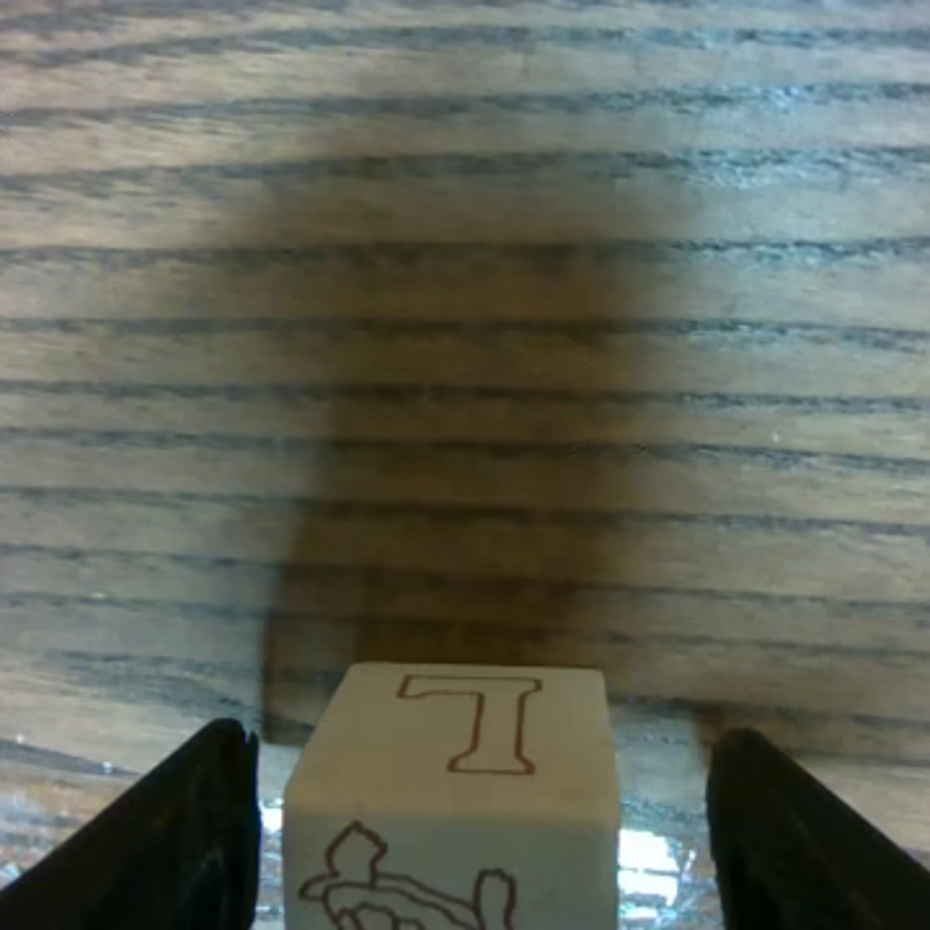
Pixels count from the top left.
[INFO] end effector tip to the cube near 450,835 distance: 2.4 centimetres
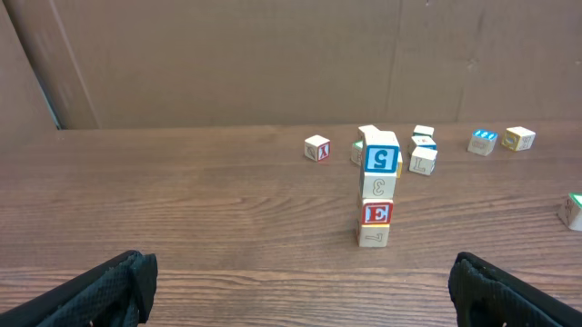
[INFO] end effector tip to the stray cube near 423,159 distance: 38.6 centimetres
